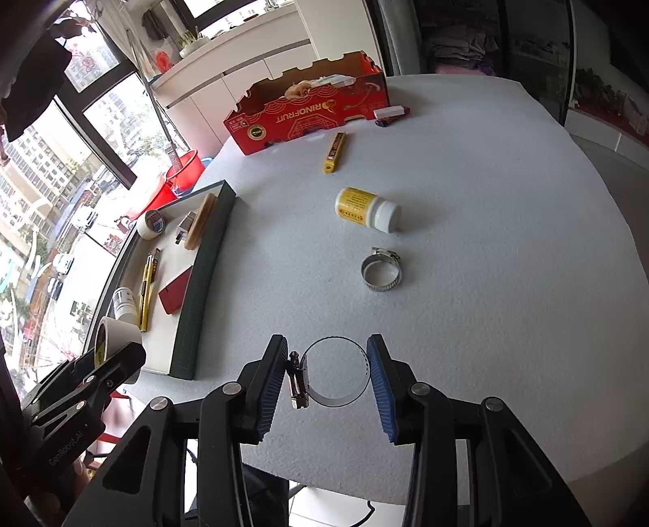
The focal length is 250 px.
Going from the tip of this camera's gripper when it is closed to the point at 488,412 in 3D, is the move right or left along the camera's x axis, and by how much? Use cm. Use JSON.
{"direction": "right", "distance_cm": 4.9}

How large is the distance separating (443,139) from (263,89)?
1.531 feet

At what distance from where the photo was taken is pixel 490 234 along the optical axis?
0.693 feet

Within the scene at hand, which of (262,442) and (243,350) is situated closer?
(262,442)

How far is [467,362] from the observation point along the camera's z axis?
16.8 centimetres

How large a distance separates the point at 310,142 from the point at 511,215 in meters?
0.328

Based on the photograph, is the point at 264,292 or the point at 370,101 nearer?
the point at 264,292

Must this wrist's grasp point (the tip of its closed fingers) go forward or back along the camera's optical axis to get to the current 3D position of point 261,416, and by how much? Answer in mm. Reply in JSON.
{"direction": "back", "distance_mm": 61}

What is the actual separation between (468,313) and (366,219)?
0.420 feet

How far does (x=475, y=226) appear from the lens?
221mm

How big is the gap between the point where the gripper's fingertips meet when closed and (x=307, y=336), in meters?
0.096

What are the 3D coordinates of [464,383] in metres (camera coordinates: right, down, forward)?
(0.107, 0.083, 0.162)

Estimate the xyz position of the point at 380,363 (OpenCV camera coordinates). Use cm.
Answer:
(2.1, 3.3, 9.2)

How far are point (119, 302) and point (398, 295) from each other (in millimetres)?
379

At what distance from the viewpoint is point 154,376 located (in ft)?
0.810

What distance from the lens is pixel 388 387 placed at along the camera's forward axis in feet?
0.251

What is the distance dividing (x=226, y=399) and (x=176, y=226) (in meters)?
0.408

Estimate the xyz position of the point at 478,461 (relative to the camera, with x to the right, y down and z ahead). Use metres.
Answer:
(0.045, 0.054, 0.049)

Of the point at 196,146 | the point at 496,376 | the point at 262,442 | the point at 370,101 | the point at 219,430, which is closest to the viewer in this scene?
the point at 219,430

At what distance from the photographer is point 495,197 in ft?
0.748

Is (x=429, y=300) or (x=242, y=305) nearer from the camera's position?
(x=429, y=300)

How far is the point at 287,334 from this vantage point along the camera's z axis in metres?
0.228

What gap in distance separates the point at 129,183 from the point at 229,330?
1.635 metres

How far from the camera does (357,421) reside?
173 millimetres

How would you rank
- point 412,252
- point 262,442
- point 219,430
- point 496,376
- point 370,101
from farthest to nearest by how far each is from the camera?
point 370,101 → point 412,252 → point 262,442 → point 496,376 → point 219,430

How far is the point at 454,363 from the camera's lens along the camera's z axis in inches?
6.77

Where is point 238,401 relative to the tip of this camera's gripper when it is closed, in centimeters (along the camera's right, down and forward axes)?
(-3.0, 0.4, -5.8)
